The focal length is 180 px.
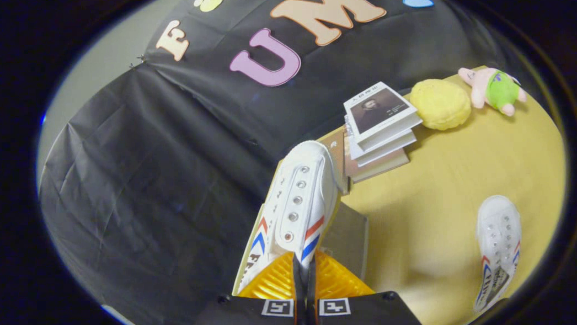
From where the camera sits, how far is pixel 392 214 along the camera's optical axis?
325mm

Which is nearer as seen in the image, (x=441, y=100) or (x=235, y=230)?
(x=441, y=100)

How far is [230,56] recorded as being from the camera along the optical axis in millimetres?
731

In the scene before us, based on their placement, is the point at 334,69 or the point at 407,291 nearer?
the point at 407,291

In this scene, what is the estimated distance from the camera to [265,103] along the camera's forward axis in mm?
910

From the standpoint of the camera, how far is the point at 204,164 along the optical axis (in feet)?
3.014

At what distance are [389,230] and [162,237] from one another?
0.894m

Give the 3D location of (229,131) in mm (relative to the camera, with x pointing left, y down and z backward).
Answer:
(359, -221, -1054)

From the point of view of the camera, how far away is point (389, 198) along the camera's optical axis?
0.356 metres

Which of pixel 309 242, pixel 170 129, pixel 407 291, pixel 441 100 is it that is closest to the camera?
pixel 309 242

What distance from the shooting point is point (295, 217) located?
0.136m

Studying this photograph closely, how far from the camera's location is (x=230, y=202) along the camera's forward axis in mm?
930

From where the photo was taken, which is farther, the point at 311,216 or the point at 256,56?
the point at 256,56

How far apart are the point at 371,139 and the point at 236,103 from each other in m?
0.805

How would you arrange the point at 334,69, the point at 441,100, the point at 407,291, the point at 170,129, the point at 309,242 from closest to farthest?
the point at 309,242 < the point at 407,291 < the point at 441,100 < the point at 334,69 < the point at 170,129

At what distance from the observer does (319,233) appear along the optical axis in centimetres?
12.7

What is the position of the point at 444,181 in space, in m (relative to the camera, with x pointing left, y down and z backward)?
(-0.318, 0.036, -0.269)

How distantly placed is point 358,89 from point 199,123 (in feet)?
2.824

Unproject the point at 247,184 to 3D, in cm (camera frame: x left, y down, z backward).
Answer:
(24.2, 14.2, -104.8)

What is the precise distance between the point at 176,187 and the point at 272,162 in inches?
24.35

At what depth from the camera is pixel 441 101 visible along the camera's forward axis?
281mm

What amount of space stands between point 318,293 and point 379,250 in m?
0.302

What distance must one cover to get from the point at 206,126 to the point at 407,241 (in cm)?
108.1
